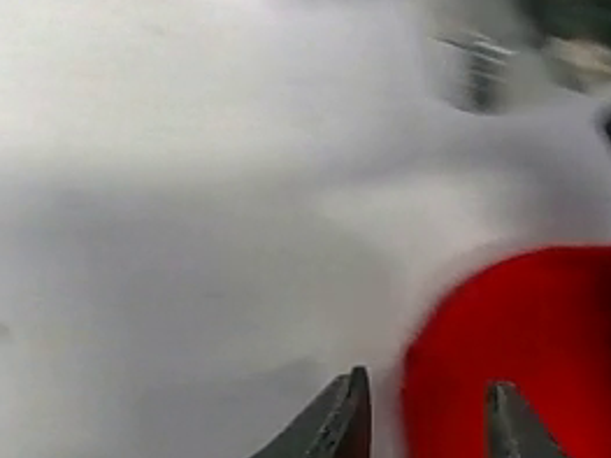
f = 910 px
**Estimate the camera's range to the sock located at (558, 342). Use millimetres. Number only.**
194

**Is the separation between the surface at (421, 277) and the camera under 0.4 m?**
Yes

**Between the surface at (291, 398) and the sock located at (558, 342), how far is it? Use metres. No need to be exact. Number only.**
0.06

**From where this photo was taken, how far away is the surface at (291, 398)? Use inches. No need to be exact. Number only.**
7

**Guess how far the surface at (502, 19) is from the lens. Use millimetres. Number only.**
92

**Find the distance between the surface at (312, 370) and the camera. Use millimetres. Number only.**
178

